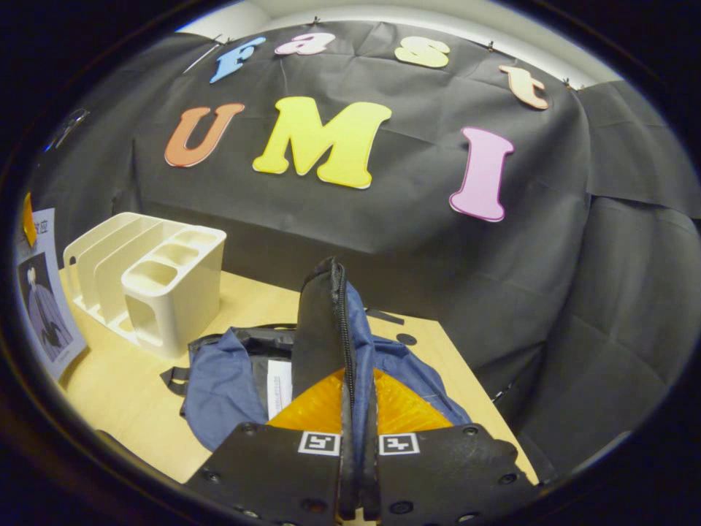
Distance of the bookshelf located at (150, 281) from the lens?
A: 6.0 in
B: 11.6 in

B

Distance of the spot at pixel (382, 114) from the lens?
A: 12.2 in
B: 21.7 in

B

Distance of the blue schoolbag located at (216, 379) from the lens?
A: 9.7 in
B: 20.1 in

A

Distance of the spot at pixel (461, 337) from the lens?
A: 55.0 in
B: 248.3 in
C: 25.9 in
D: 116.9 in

C

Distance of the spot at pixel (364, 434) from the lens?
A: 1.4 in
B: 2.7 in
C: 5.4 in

B

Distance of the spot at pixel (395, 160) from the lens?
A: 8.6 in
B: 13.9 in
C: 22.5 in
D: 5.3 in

C

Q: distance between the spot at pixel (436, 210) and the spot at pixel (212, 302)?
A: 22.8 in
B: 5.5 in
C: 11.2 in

A

